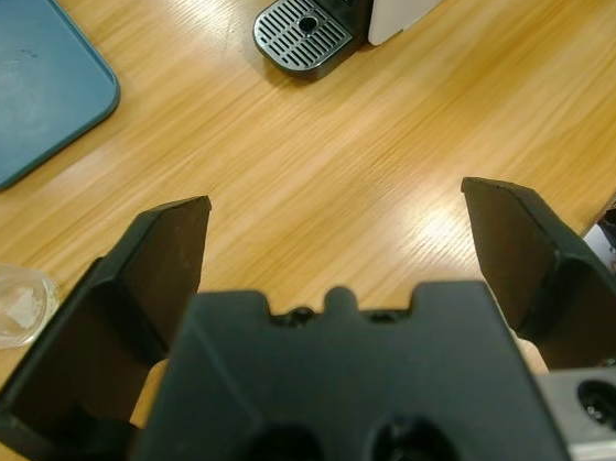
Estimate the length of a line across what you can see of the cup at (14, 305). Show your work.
Actual size ≈ 6.9 cm
Endpoints: (14, 266), (14, 348)
Size in the image = 348 - 266 = 82 px
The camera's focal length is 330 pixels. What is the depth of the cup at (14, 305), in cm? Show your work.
Depth = focal length · actual size / size in the image = 330 · 6.9 / 82 = 27.8 cm
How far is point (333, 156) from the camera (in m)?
0.315
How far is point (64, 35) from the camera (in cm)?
33.5
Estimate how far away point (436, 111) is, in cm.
33.0
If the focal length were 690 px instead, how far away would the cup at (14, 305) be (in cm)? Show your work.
Depth = focal length · actual size / size in the image = 690 · 6.9 / 82 = 58.1 cm
